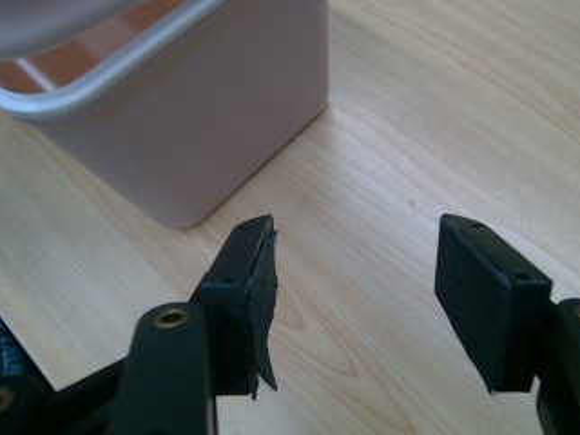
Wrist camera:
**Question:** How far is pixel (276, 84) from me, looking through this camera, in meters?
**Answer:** 0.215

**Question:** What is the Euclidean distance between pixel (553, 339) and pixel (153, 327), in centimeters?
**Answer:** 6.8

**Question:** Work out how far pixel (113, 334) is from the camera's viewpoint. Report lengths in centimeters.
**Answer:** 24.0

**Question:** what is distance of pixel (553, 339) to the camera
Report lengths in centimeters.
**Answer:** 6.4

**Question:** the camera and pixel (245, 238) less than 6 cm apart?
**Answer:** No.

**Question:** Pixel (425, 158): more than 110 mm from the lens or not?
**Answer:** Yes.

